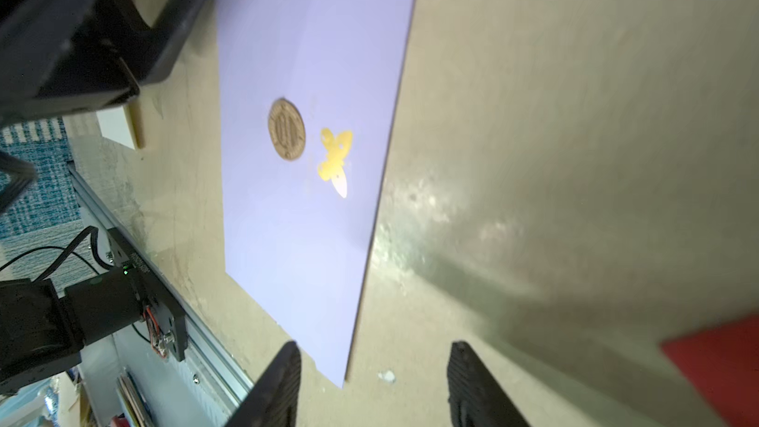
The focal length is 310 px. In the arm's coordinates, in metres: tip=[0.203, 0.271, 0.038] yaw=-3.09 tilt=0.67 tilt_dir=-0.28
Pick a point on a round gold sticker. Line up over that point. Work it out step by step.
Round gold sticker: pixel (286, 121)
Going straight down, the gripper lands at: (423, 315)
Gap right in the picture: about -0.071 m
Gap up in the picture: about 0.064 m
Picture right, in the arm's axes = (cos(yaw), sin(yaw)) = (cos(-3.09), sin(-3.09)) = (-0.999, -0.052)
Picture up, in the arm's axes = (-sin(yaw), cos(yaw)) = (0.052, -0.999)
Move = gap right * picture right + gap up * picture up = -0.071 * (-0.999, -0.052) + 0.064 * (0.052, -0.999) = (0.074, -0.060) m
Goal = tip + move = (0.203, 0.271) + (0.074, -0.060) = (0.277, 0.211) m
Distance to move = sqrt(0.074^2 + (-0.060)^2) = 0.095 m
Already lined up (within 0.02 m)? 0.095 >= 0.02, so no
